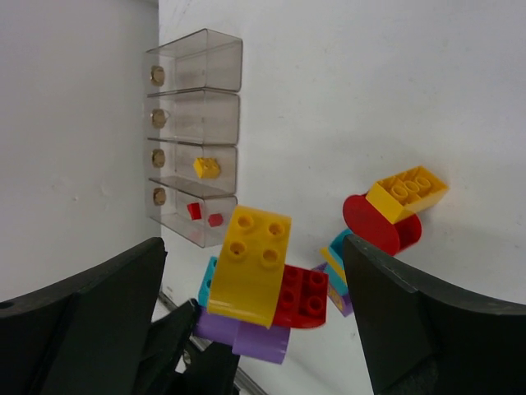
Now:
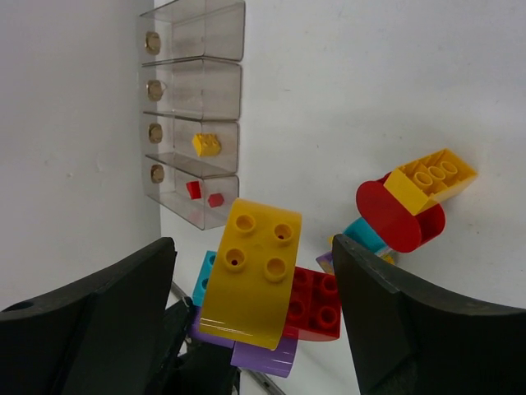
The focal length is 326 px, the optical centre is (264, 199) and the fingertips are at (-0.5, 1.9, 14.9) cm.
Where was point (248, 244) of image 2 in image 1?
[247, 238]
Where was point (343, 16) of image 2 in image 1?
[329, 53]
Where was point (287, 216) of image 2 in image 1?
[278, 218]
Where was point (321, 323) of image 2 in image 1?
[310, 310]
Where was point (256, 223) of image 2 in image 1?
[253, 222]
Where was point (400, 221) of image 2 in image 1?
[381, 230]
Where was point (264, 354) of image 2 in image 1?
[261, 342]
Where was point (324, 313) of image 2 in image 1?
[312, 301]
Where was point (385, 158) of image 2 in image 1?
[368, 175]
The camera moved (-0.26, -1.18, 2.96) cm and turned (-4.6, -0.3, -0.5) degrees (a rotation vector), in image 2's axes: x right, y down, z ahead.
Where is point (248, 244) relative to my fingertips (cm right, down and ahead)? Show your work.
Match in image 1: (247, 238)
Lens distortion: small
Without the rotation = (247, 238) rotated by (4.6, 0.3, 0.5) degrees = (249, 212)
Parallax in y = 212 − 244 = -32 px
Pixels from centre = 212 − 199 = 13 px
Depth = (focal length × move down − pixels from centre × move ahead) ÷ parallax = (326 × (-1.18) − 13 × 2.96) ÷ (-32) = (-384.68 − 38.48) ÷ (-32) = -423.16 ÷ (-32) = 13.2 cm
Right of the camera = (x − centre x) × depth ÷ focal length = (248 − 264) × 13.2 ÷ 326 = -0.6 cm
Down from the camera = (y − centre y) × depth ÷ focal length = (244 − 199) × 13.2 ÷ 326 = 1.8 cm
Offset = (right, down, depth) − fingertips = (-0.6, 1.8, 13.2) − (-0.5, 1.9, 14.9) = (-0.1, -0.1, -1.7) cm
Between the fingers? maybe
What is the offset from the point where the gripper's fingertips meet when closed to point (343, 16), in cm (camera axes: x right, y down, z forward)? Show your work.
Match in image 1: (329, 53)
Lens distortion: small
Without the rotation = (329, 53) rotated by (4.6, 0.3, 0.5) degrees = (335, 21)
Parallax in x = 335 − 343 = -8 px, too small to triangulate
Depth by eye ≈ 31.1 cm
Right of the camera ≈ 7.6 cm
Down from the camera ≈ -17.7 cm
Offset = (right, down, depth) − fingertips = (7.6, -17.7, 31.1) − (-0.5, 1.9, 14.9) = (8.1, -19.6, 16.2) cm
Between the fingers? no
